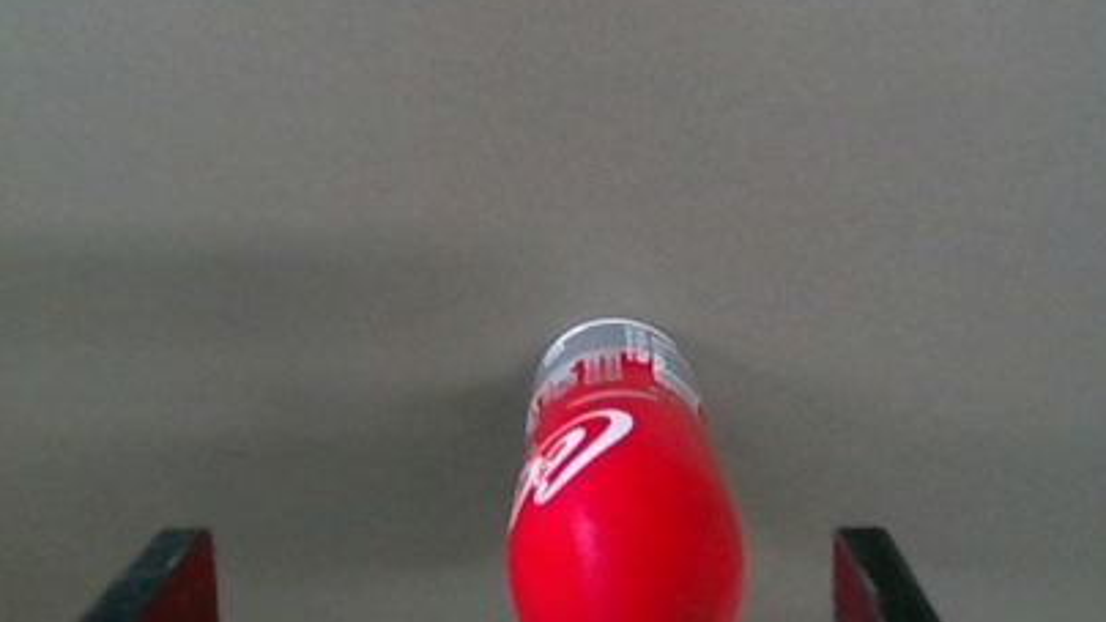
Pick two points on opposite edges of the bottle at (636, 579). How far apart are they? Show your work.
True size ~ 4.5 cm
Opposite edges: (510, 579), (740, 579)
Size in pixels = 740 - 510 = 230 px
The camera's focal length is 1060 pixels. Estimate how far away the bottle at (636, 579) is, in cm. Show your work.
Depth = focal length * true size / size in pixels = 1060 * 4.5 / 230 = 20.7 cm
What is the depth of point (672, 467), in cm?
21.9
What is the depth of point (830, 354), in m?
0.324
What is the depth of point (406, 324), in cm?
32.2
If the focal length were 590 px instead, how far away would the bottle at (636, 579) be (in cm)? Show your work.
Depth = focal length * true size / size in pixels = 590 * 4.5 / 230 = 11.5 cm
